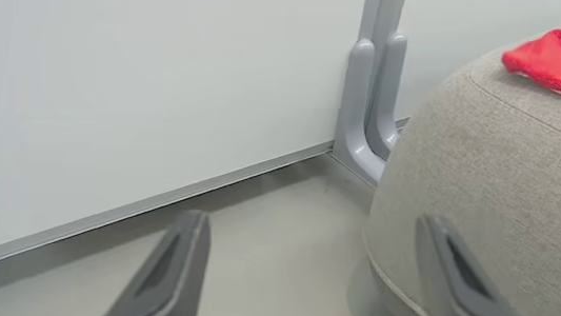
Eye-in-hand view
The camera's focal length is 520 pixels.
Okay, the spot at (299, 299) versus the grey metal post at (377, 50): which one's closer to the camera?
A: the spot at (299, 299)
B: the grey metal post at (377, 50)

A

Tell me how far it is between the grey metal post at (377, 50) and the spot at (299, 299).
A: 14.4 in
B: 28.2 in

A

Is it more than 2 in from the camera to the spot at (181, 293)?
A: No
B: Yes

B

Which is the more faraway one, the spot at (536, 149) or the spot at (133, 191)?
A: the spot at (133, 191)
B: the spot at (536, 149)

A

Given the spot at (259, 261) and the spot at (169, 55), return the one closer to the camera.
A: the spot at (169, 55)
B: the spot at (259, 261)

A

Checking: how far is the spot at (233, 10) from my camera right now?
A: 22.2 in
B: 35.0 in
C: 55.1 in

A

Could you tell me how far apart the spot at (133, 191) and the spot at (169, 55) really are?
A: 3.3 in
B: 6.7 in

B

